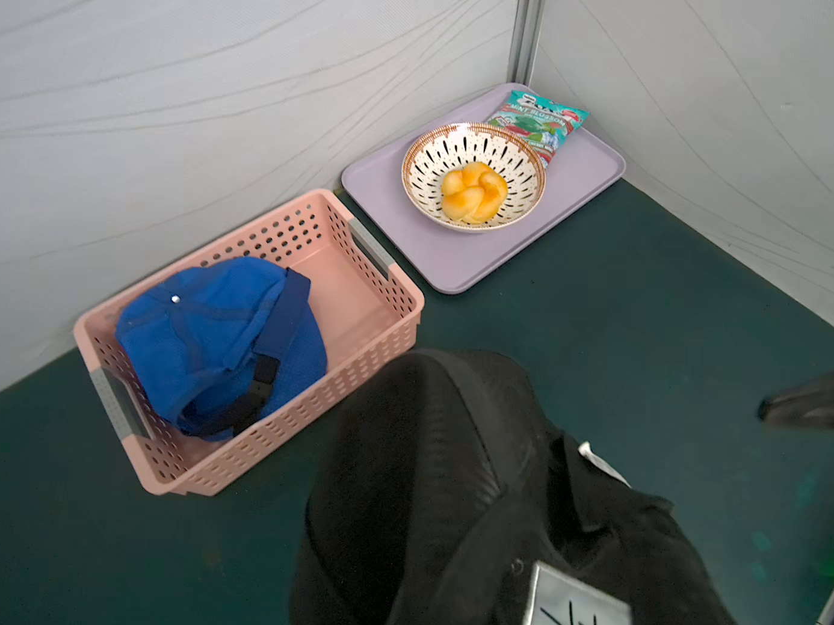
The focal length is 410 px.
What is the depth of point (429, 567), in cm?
7.6
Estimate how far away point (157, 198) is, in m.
0.448
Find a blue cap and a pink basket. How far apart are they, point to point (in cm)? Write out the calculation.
Blue cap: pixel (219, 337), depth ≈ 41.5 cm
Pink basket: pixel (375, 275), depth ≈ 47.6 cm
Difference in the image plane ≈ 16.5 cm
Depth difference = 47.6 − 41.5 = 6.1 cm
Total distance = √(difference in the image plane² + depth difference²) = √(16.5² + 6.1²) = 17.6 cm
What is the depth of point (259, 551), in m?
0.389
